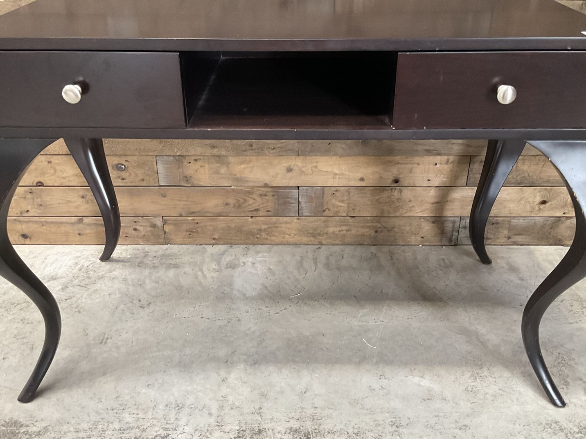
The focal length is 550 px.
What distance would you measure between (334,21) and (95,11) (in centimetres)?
48

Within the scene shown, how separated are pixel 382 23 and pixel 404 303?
80 cm

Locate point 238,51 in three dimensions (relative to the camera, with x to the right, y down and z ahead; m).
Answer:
(-0.09, -0.28, 0.92)

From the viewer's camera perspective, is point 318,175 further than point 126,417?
Yes

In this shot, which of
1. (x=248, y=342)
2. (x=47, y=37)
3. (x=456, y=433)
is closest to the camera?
(x=47, y=37)

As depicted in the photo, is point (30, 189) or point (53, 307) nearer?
point (53, 307)

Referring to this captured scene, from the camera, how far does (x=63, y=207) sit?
1.74 m

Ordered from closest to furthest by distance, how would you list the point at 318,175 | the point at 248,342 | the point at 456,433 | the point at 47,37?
the point at 47,37
the point at 456,433
the point at 248,342
the point at 318,175

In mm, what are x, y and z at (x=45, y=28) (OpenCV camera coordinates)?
(-429, -330, 955)

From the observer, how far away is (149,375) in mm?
1284

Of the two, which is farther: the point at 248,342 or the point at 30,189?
the point at 30,189

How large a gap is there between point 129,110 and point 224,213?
0.81 meters

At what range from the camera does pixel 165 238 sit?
1788 mm

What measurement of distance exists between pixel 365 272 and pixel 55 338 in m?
0.86

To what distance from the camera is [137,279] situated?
1.62 m

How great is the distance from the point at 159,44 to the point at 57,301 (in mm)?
933

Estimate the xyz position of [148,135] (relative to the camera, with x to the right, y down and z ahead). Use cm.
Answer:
(-25, -15, 98)

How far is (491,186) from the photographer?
155 cm

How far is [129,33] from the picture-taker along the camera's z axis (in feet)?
3.03

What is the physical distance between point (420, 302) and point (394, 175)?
0.39 m

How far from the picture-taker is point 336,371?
129 cm

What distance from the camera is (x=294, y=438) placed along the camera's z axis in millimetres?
1126

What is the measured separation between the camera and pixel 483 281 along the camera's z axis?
1.62m
